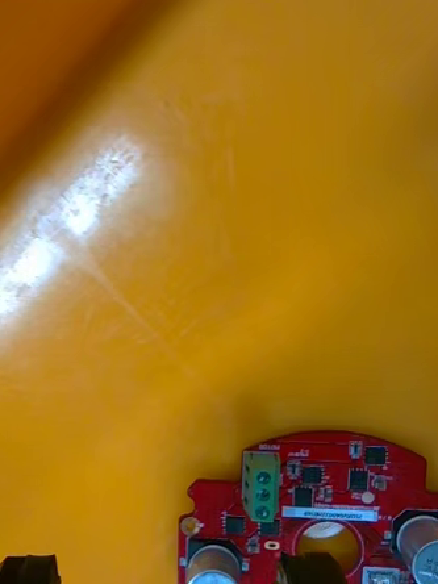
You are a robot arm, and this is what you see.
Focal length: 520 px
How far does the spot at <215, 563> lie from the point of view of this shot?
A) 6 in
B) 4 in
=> A
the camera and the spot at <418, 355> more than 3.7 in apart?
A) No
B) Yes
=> B
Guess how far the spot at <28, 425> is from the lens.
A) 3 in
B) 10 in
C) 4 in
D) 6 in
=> D
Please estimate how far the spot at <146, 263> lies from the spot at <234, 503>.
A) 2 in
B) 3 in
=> B
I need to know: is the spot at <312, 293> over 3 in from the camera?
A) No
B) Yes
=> B
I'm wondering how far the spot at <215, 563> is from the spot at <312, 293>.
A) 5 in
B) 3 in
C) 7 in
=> B
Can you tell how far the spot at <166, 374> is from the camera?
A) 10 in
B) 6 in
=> B
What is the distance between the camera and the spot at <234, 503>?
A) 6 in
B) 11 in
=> A
